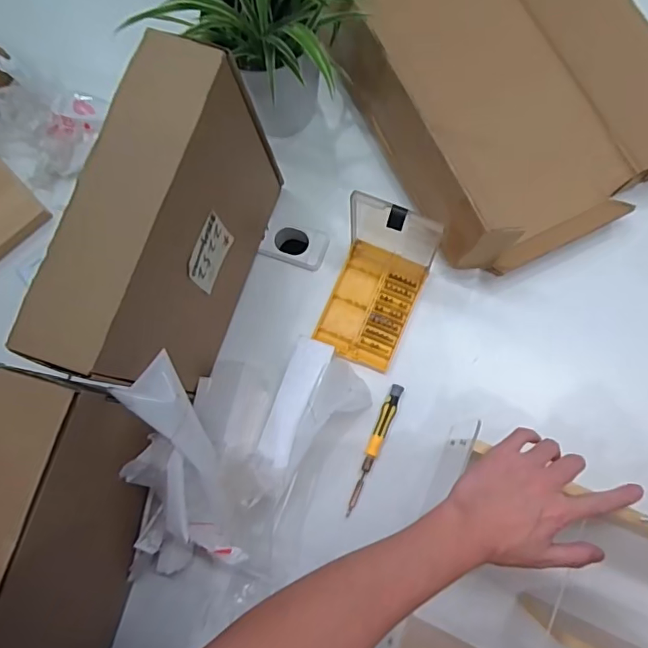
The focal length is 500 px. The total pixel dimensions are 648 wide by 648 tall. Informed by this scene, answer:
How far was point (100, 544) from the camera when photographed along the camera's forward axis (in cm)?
53.6

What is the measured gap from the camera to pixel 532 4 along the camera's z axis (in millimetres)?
734

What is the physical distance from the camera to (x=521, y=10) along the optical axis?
74.4 cm

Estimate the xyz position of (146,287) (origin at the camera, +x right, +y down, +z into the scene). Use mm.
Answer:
(-162, -32, 471)

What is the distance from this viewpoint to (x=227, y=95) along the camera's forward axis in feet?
1.611

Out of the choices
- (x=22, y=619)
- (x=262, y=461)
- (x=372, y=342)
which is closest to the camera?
(x=22, y=619)

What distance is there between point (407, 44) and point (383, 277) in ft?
1.272

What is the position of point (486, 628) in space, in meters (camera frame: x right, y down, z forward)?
(0.200, 0.373, 0.594)

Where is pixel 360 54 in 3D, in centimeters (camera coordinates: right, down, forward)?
(5.0, -35.7, 68.1)

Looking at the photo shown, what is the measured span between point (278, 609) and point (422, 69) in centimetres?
72.4

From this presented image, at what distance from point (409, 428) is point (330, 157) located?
1.348 feet

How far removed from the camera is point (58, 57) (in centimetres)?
80.8

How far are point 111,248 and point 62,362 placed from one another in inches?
4.16

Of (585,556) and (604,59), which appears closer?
(585,556)

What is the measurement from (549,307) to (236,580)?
21.77 inches

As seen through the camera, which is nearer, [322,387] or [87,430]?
[87,430]

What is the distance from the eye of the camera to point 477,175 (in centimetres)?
71.4

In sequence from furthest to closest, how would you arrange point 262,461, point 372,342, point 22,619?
1. point 372,342
2. point 262,461
3. point 22,619

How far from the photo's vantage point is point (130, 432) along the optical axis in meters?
0.554

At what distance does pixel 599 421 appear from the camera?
64.6 centimetres

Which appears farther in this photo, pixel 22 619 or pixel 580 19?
pixel 580 19

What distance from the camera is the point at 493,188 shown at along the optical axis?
0.715m

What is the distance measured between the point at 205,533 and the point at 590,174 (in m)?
0.697
